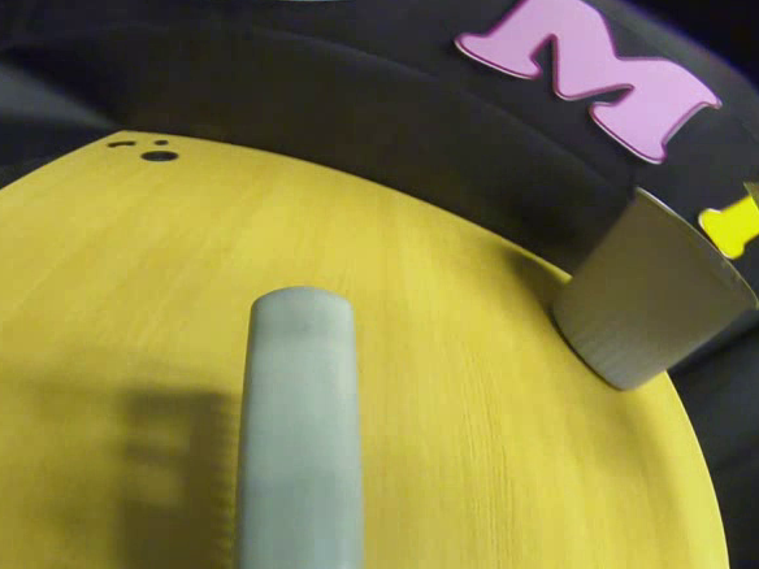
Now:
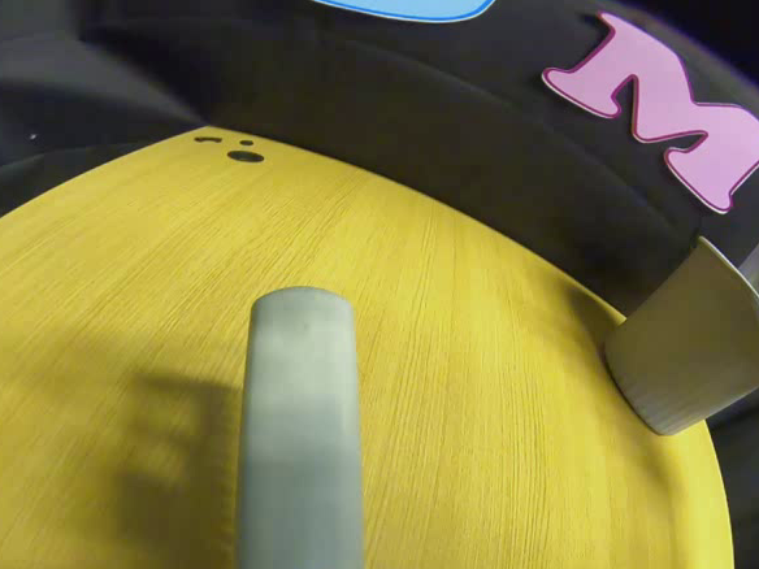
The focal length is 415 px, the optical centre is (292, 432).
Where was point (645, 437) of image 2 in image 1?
[605, 394]
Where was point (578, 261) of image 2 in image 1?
[513, 224]
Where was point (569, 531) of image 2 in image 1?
[536, 499]
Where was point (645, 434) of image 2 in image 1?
[605, 391]
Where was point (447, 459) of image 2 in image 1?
[386, 435]
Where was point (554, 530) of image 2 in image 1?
[518, 499]
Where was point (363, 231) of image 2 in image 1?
[282, 217]
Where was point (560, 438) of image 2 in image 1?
[514, 403]
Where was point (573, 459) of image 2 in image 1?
[531, 423]
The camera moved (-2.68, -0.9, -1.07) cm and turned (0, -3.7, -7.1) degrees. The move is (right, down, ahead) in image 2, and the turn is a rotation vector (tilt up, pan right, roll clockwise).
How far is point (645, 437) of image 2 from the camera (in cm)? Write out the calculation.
Match in image 1: (605, 394)
Lens distortion: too large to triangulate
Estimated depth: about 35.6 cm
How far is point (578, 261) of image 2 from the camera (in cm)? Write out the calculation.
Match in image 1: (513, 224)
Lens distortion: too large to triangulate
Estimated depth: about 42.7 cm
